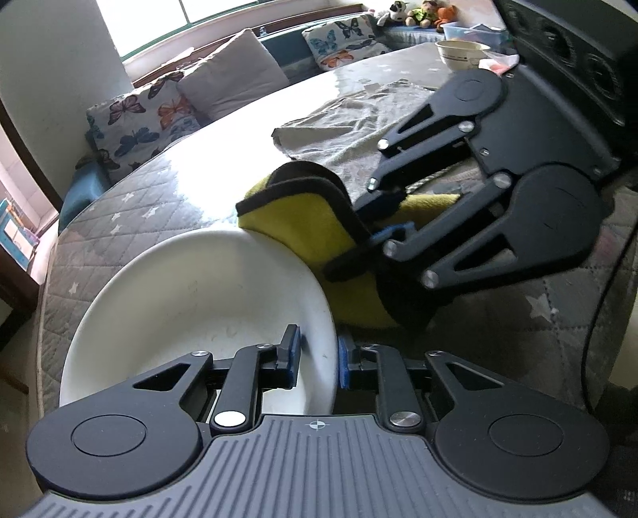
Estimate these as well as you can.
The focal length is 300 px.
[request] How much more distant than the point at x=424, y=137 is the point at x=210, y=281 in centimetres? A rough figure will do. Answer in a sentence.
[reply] Depth-wise, the point at x=210, y=281 exceeds the point at x=424, y=137 by 5cm.
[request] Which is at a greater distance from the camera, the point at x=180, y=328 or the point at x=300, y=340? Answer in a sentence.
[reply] Of the point at x=180, y=328 and the point at x=300, y=340, the more distant from the viewpoint is the point at x=180, y=328.
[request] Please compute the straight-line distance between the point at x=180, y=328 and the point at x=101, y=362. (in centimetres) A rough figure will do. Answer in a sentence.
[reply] From the point at x=180, y=328 to the point at x=101, y=362 it is 7cm.
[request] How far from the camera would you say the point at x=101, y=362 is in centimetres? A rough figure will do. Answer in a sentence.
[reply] Measured from the camera, the point at x=101, y=362 is 17cm away.
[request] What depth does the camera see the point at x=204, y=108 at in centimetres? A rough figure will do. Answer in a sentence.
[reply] The distance from the camera to the point at x=204, y=108 is 144cm.
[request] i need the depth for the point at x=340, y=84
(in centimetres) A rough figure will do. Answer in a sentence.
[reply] Seen from the camera, the point at x=340, y=84 lies at a depth of 52cm.
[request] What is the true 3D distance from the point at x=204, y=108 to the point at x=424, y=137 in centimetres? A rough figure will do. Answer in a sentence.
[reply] The point at x=424, y=137 lies at a distance from the point at x=204, y=108 of about 167cm.
